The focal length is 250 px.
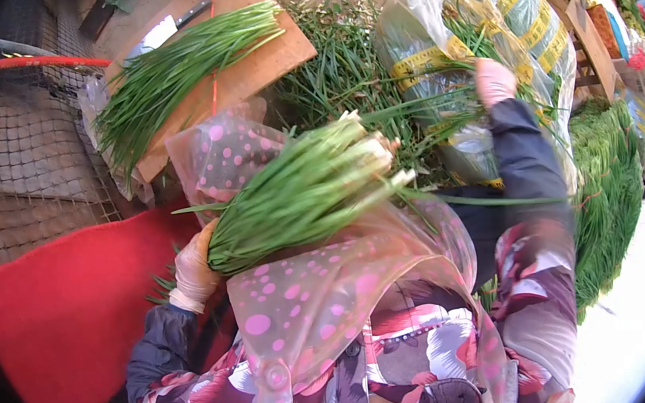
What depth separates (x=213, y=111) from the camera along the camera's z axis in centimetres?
41.2

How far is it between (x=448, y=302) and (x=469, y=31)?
1.744 feet

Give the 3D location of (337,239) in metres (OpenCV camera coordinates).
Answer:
(0.023, 0.059, 0.379)

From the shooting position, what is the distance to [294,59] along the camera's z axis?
0.402 m

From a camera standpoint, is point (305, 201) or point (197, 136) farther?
point (197, 136)

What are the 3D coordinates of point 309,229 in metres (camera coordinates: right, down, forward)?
(-0.015, 0.032, 0.275)

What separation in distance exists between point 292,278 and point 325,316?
6.7 centimetres

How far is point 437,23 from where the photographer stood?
0.316 metres

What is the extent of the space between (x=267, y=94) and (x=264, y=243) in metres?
0.500

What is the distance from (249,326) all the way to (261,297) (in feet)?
0.138

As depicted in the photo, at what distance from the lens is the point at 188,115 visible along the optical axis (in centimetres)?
41.4

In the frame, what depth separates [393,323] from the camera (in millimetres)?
184

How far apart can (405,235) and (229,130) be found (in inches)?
11.84

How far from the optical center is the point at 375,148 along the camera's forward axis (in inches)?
9.98

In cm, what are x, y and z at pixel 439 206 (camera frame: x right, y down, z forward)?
(24.7, 1.4, 47.6)

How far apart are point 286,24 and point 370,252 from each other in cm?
44.2

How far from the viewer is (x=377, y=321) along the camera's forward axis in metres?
0.186

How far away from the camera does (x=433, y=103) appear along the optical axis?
1.419 feet

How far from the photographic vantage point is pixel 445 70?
40.2 centimetres
